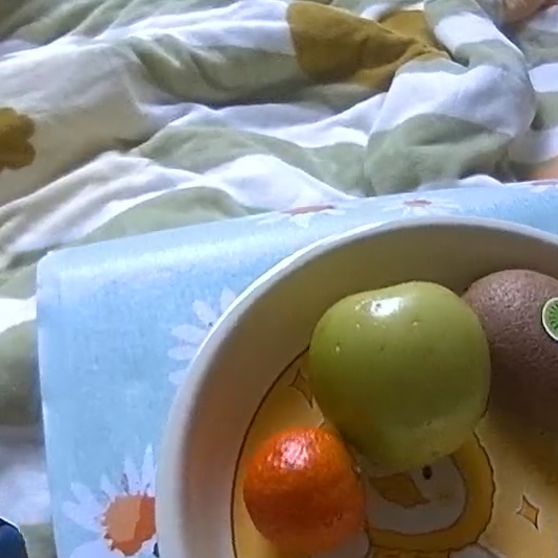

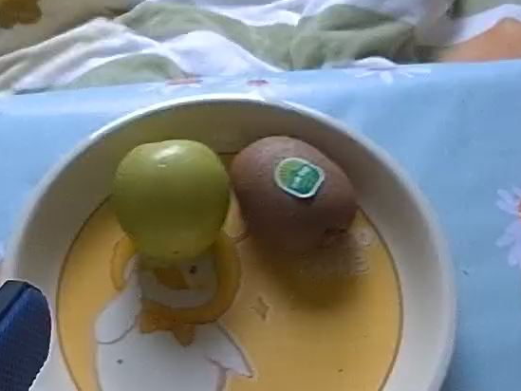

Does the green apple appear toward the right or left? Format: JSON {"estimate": "left"}
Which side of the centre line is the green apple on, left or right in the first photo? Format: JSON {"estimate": "right"}
